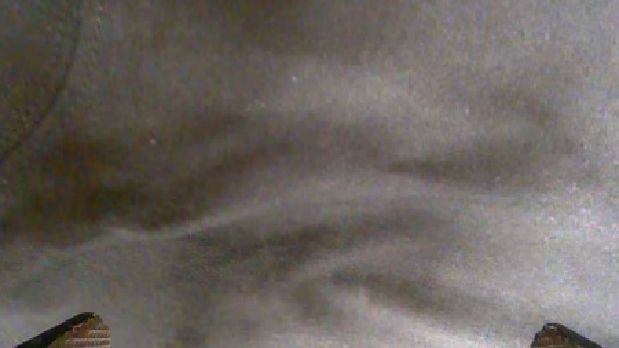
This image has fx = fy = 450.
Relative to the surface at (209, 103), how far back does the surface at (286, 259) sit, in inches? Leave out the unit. 0.9
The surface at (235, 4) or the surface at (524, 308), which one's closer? surface at (235, 4)
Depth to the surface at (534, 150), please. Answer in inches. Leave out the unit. 4.6
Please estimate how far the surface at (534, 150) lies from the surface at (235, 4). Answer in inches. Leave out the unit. 3.3
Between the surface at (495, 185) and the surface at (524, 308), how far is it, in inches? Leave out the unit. 2.1
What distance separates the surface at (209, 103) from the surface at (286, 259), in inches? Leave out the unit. 2.0
